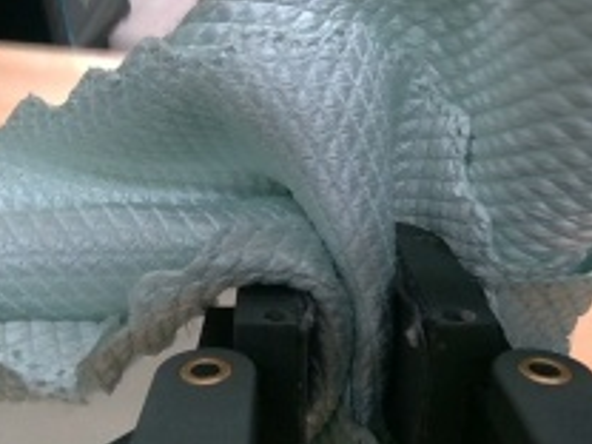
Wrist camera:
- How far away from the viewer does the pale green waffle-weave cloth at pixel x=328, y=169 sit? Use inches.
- The depth is 3.5 in.
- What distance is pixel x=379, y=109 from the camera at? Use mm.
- About 96 mm.
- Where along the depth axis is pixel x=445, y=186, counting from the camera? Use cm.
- Roughly 9.9 cm.
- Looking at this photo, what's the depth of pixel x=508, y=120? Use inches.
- It's 3.7 in away.
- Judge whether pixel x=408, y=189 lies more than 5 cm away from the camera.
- Yes
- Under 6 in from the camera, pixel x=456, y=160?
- Yes
